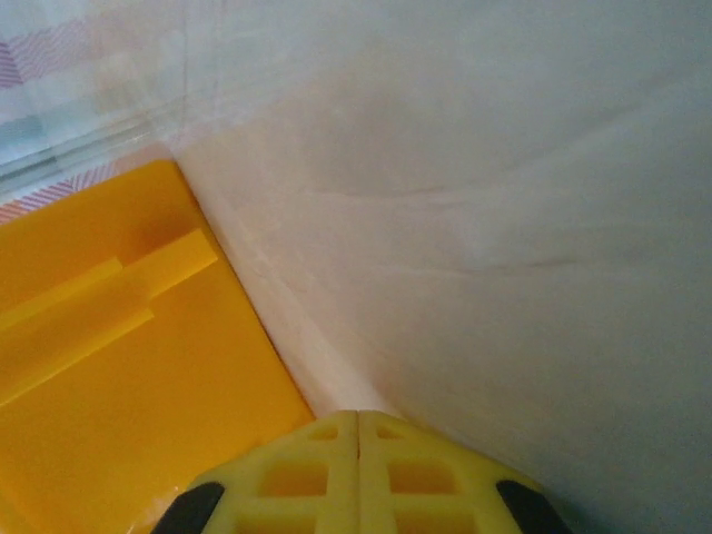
Of the spot at pixel (599, 52) and the spot at pixel (67, 239), which has the smaller depth? the spot at pixel (599, 52)
In this picture, how far from the camera is the spot at pixel (346, 486)? Roughly is fine. Say it as you would aloud. six centimetres
Compared with the spot at pixel (279, 421), is the spot at pixel (441, 307) farther from the camera? Reply YES or NO. NO
If I'm looking through this camera, how far away is the spot at pixel (455, 409)? Roughly is fine. Say it as you would aloud. seven centimetres
The spot at pixel (211, 154): more than 5 centimetres from the lens or not? Reply YES or NO. YES
